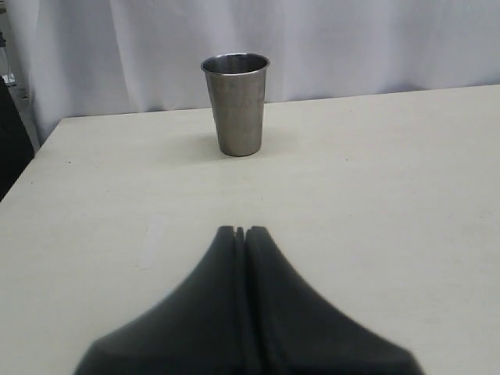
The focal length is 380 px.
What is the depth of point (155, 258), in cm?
36.9
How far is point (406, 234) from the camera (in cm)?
38.2
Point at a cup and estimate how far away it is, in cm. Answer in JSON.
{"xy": [235, 102], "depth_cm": 47.7}
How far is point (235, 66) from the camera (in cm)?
53.2
